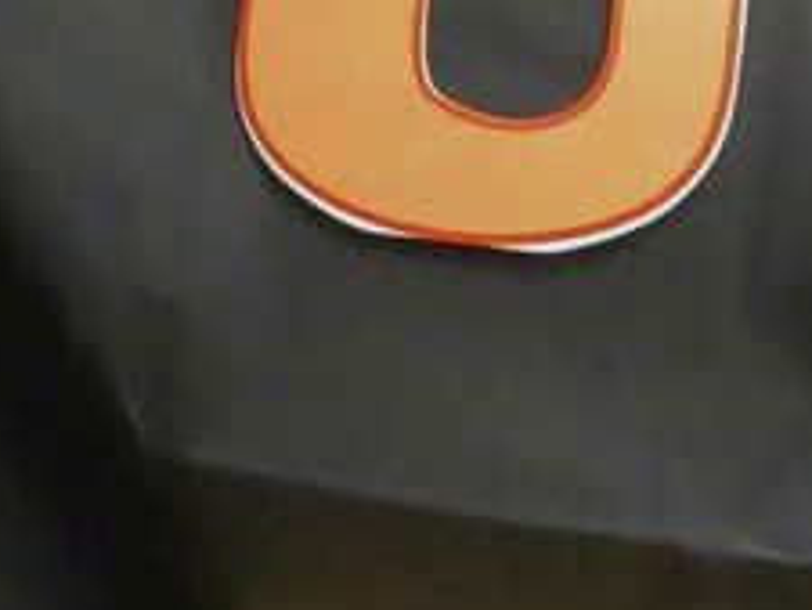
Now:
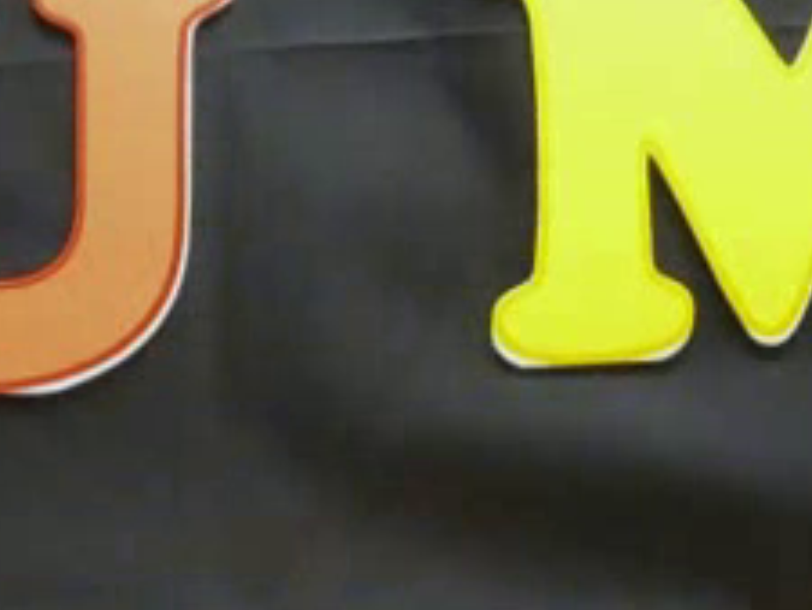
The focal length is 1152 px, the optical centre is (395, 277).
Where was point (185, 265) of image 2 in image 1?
[726, 129]
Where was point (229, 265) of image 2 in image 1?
[773, 136]
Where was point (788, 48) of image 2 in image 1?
out of view
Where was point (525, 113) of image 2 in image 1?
out of view
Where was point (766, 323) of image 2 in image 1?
out of view
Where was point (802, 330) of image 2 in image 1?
out of view
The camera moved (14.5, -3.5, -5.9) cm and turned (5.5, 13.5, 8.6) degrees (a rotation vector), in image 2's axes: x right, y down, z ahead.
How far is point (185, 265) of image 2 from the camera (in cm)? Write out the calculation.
In image 1: (726, 129)
Lens distortion: too large to triangulate
Depth by eye ~ 66.4 cm
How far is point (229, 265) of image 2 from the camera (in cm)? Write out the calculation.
In image 1: (773, 136)
Lens distortion: too large to triangulate
Depth by eye ~ 66.4 cm
